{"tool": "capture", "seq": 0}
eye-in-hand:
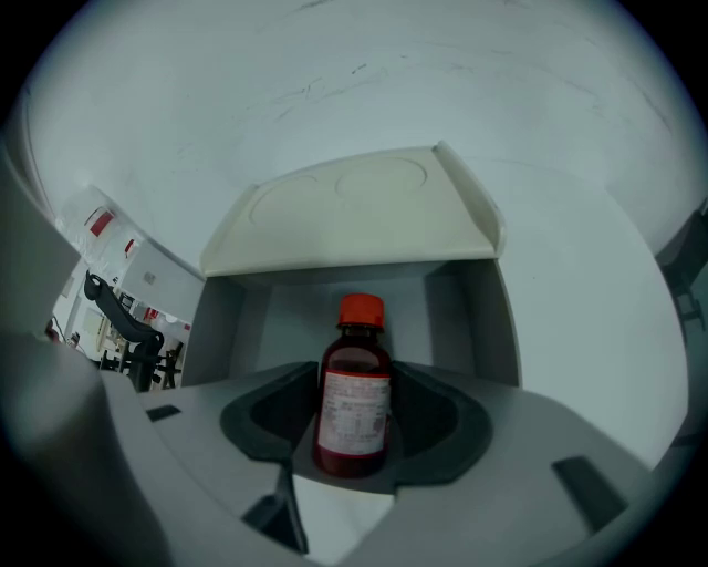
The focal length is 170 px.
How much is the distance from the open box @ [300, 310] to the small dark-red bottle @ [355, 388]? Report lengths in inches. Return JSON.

{"answer_in": 3.9}

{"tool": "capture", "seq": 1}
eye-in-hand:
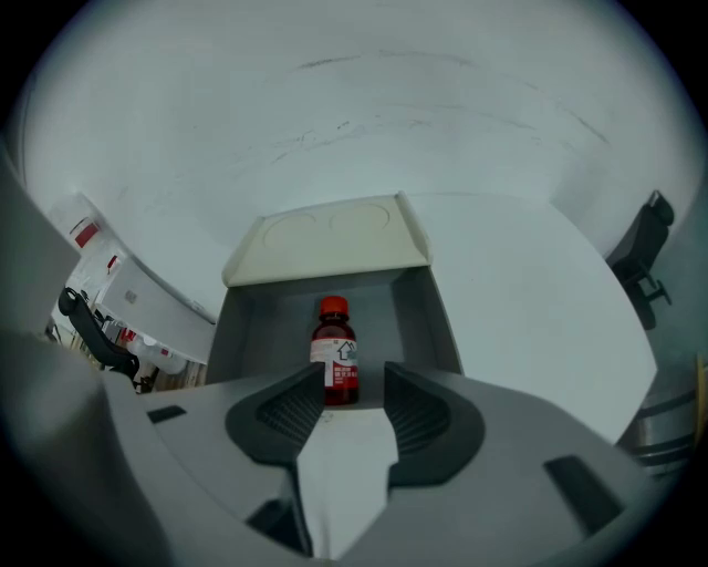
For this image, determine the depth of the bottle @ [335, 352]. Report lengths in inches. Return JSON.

{"answer_in": 5.4}

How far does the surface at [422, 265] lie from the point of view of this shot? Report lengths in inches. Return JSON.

{"answer_in": 6.2}

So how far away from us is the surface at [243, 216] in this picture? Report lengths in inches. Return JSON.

{"answer_in": 15.6}

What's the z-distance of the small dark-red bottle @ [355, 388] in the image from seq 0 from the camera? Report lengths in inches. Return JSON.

{"answer_in": 3.1}

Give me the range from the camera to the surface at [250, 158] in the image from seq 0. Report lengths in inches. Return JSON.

{"answer_in": 10.8}

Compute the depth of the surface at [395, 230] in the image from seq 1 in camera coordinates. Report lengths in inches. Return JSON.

{"answer_in": 7.3}

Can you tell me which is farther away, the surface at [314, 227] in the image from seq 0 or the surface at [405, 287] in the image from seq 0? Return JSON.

{"answer": "surface at [405, 287] in the image from seq 0"}

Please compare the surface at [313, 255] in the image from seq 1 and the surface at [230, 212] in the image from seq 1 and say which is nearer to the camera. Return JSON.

{"answer": "surface at [313, 255] in the image from seq 1"}

